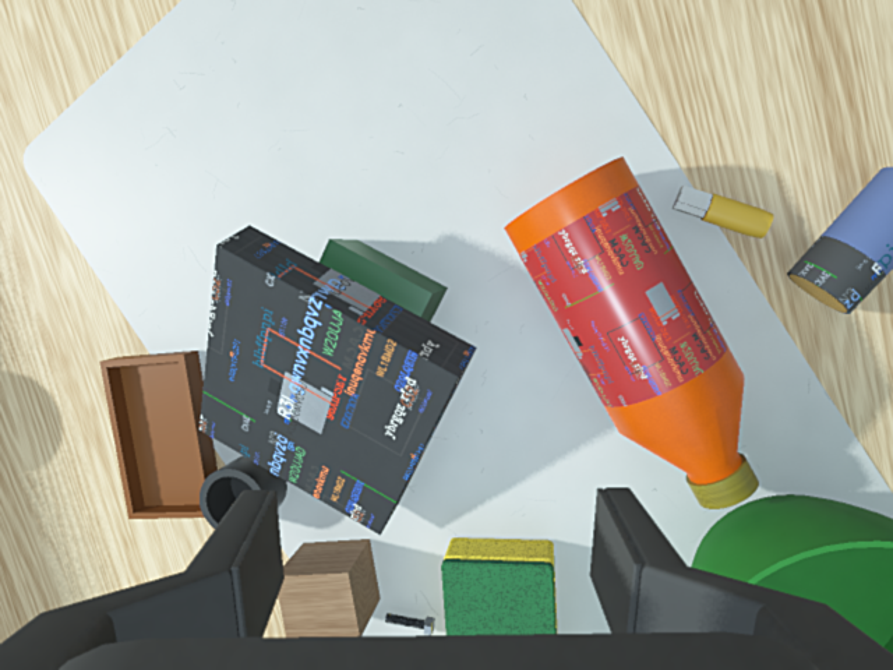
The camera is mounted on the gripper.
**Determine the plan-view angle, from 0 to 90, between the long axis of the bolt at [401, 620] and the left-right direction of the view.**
4°

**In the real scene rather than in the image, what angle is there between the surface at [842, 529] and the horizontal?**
86°

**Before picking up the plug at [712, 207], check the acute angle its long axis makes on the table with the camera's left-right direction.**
19°

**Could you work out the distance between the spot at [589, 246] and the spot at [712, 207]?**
3.2 inches

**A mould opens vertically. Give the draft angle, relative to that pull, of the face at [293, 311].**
64°

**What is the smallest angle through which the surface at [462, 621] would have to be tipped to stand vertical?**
90°

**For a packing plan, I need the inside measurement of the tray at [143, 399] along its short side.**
2.0 inches

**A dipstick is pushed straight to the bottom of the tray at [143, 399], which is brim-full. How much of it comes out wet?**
0.4 inches

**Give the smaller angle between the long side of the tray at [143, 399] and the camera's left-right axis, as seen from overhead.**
84°

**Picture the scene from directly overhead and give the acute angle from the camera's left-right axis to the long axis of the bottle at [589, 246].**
60°

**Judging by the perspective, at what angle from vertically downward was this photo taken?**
13°

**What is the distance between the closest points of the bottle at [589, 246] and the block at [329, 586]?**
6.5 inches

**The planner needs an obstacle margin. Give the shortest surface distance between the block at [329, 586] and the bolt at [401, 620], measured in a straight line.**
0.3 inches

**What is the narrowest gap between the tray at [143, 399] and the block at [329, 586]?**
2.2 inches

